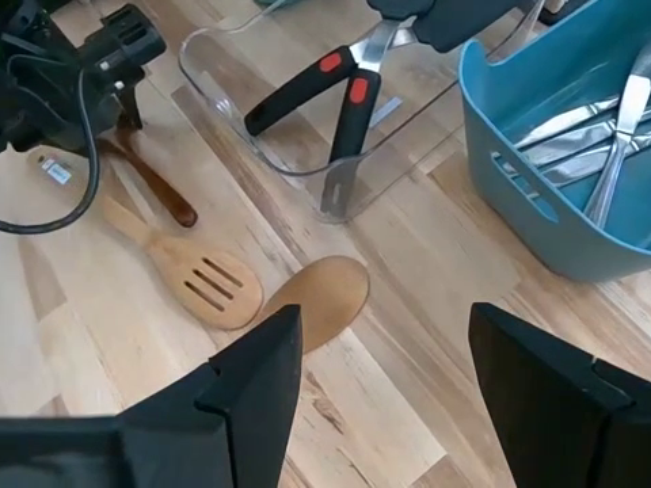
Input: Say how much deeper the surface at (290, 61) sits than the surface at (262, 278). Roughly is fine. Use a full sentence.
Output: From the viewpoint, the surface at (290, 61) is farther than the surface at (262, 278) by approximately 3 inches.
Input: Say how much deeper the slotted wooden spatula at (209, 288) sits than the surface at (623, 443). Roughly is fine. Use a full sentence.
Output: From the viewpoint, the slotted wooden spatula at (209, 288) is farther than the surface at (623, 443) by approximately 13 inches.
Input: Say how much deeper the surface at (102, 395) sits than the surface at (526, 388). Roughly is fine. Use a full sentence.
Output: From the viewpoint, the surface at (102, 395) is farther than the surface at (526, 388) by approximately 11 inches.
